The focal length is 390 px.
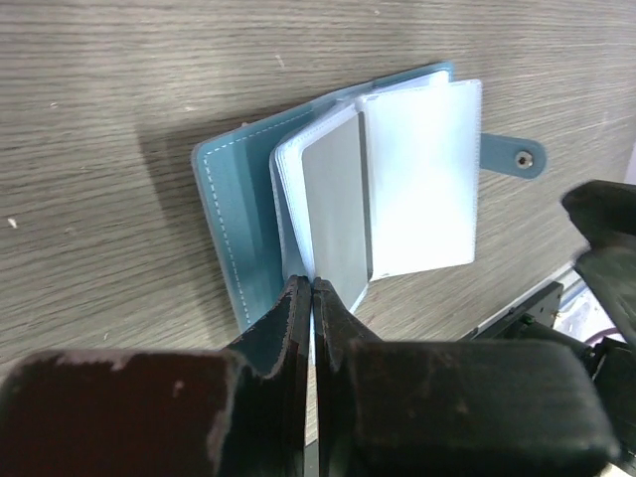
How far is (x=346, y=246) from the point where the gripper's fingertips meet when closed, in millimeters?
26

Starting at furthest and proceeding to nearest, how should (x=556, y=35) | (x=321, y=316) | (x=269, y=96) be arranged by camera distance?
(x=556, y=35) > (x=269, y=96) > (x=321, y=316)

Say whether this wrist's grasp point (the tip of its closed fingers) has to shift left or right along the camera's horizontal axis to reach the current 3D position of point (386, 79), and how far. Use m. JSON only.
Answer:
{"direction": "right", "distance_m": 0.035}

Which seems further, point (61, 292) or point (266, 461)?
point (61, 292)

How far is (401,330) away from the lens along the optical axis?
26.4 centimetres

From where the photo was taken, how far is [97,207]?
126 millimetres

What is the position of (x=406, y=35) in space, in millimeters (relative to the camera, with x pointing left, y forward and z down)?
(-42, 185, -98)

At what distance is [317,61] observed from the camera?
0.159m

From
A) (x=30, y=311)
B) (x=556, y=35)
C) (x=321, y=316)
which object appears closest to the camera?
(x=321, y=316)

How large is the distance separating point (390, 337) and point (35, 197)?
20.8 centimetres

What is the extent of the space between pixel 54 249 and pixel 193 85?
0.070 metres

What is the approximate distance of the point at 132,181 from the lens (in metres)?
0.130

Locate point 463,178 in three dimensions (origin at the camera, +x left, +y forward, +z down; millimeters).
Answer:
(-70, 190, -30)

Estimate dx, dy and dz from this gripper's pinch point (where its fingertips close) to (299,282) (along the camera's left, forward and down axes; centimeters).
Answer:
(0.3, -1.4, -0.4)

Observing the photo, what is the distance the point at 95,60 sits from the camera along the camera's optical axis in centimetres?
11.3

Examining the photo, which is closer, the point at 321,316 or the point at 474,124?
the point at 321,316

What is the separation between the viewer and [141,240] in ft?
0.452

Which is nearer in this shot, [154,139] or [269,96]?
[154,139]

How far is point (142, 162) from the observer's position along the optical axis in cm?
13.0

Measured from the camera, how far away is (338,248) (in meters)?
0.158

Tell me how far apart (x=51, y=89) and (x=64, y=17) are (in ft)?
0.065

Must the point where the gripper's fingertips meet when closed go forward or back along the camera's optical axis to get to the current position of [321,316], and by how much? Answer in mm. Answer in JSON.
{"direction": "back", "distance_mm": 47}

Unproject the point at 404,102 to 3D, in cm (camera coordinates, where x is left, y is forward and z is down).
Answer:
(-3.7, 16.9, -6.0)

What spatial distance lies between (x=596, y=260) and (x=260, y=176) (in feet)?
0.342

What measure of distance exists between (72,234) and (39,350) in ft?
0.134

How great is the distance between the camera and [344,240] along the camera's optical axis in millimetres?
162

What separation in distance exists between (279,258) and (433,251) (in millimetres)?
91
